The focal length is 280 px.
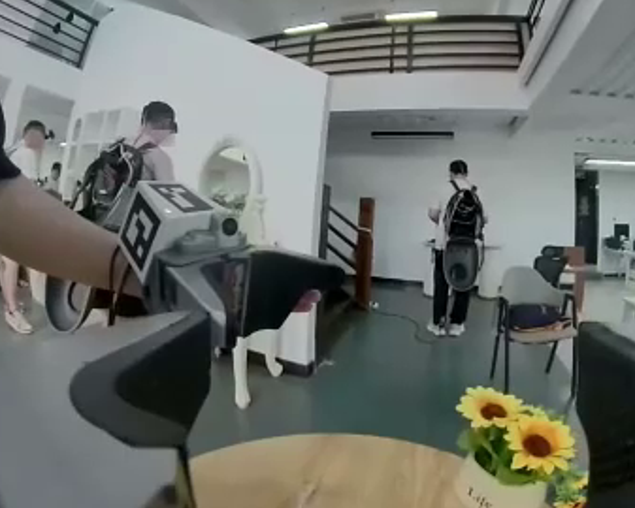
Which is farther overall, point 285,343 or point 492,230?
point 492,230

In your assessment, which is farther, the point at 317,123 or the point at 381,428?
the point at 317,123

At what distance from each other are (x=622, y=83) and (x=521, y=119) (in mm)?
1364

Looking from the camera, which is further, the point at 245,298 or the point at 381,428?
the point at 381,428

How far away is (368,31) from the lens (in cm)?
299.8

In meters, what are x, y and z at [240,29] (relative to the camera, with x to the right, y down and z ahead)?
(-2.031, -4.930, 5.319)

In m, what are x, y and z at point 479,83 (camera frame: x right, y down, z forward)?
(1.728, -1.826, 2.404)

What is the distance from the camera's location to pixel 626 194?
138.79 inches

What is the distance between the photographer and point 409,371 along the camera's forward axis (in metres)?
2.018

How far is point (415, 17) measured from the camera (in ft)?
8.697

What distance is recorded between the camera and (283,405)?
169.0cm

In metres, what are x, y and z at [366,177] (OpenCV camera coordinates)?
(0.723, -1.144, 4.177)

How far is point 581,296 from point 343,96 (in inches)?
165.05

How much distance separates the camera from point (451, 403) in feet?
5.207

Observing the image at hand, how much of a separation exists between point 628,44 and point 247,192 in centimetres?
328.8

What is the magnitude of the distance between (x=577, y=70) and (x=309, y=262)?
2.794 m

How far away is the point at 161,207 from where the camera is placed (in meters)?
0.232

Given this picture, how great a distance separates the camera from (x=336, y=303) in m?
3.075

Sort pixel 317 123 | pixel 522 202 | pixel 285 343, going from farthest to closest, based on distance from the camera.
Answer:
pixel 522 202
pixel 285 343
pixel 317 123

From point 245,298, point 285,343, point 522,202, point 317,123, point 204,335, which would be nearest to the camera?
point 204,335

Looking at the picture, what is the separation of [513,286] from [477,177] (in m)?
2.519

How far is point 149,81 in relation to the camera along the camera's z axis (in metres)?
2.365

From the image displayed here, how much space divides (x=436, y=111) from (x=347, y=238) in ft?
6.110
